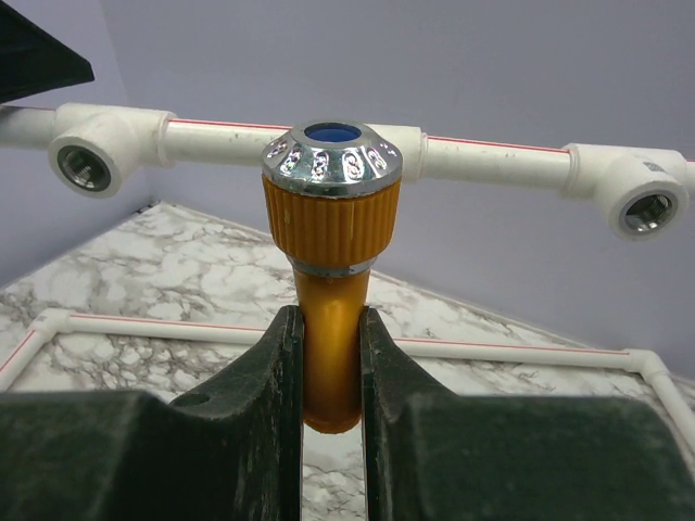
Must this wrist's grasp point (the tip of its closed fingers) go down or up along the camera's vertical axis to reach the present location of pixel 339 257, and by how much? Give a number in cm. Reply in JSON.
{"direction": "up", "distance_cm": 2.1}

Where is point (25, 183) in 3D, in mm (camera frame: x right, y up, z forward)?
(-559, 137, 721)

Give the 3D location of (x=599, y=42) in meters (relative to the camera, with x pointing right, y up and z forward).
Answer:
(0.274, 0.243, 0.463)

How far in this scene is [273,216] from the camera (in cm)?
11.4

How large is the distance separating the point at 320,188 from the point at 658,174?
0.665ft

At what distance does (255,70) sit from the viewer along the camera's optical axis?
26.70 inches

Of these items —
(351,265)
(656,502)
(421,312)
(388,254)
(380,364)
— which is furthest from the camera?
(388,254)

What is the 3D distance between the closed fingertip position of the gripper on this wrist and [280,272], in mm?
625

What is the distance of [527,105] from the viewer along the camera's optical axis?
530 mm

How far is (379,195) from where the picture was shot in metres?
0.106

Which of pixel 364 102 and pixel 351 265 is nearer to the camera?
pixel 351 265

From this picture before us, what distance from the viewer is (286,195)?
0.104m

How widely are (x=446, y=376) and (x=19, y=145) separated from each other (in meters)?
0.534

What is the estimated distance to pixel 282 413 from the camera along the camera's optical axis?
10.3cm

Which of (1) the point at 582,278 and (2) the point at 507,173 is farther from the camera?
(1) the point at 582,278

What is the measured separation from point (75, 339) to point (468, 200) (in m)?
0.609

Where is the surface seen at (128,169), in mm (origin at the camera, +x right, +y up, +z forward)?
(-123, 52, 233)

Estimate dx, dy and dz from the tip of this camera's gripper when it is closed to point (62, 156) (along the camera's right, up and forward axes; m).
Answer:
(-0.144, 0.075, 0.070)

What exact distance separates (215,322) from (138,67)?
1.683 ft

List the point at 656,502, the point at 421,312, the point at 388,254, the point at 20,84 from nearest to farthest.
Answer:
1. the point at 656,502
2. the point at 20,84
3. the point at 421,312
4. the point at 388,254

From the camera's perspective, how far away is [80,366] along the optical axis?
573 mm

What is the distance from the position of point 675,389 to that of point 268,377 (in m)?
0.683

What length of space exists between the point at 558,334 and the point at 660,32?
1.416 ft

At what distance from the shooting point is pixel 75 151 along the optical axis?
0.218m

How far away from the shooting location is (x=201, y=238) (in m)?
0.835

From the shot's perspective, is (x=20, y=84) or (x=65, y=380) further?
(x=65, y=380)

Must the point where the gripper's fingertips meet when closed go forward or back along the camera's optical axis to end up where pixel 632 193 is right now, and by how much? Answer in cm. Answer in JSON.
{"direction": "forward", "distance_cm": 6.6}
